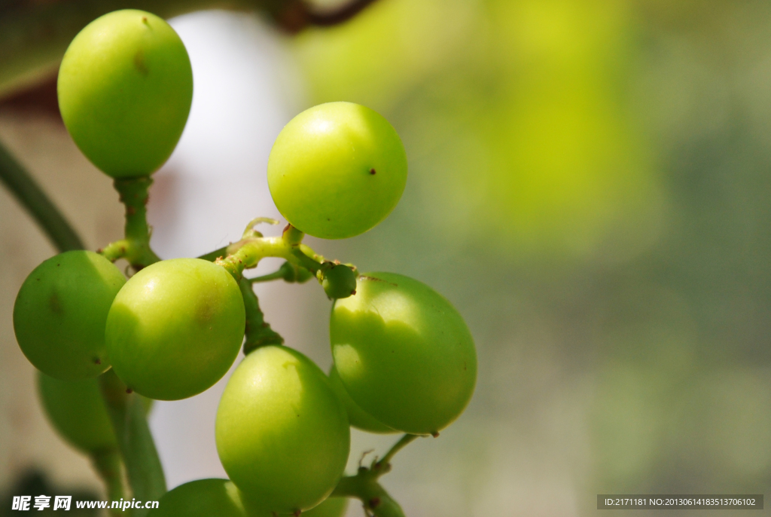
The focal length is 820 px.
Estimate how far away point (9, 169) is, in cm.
11.0
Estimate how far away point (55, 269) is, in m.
0.085
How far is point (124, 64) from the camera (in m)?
0.089
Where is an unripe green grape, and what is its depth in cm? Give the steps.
Location: (126, 91)
Edge pixels: (125, 175), (126, 9)
Span in pixels = √((126 - 125)² + (175 - 9)²) = 166 px
Real span ≈ 1.8 cm
Distance = focal length × real span / span in pixels = 820 × 1.8 / 166 = 8.9 cm
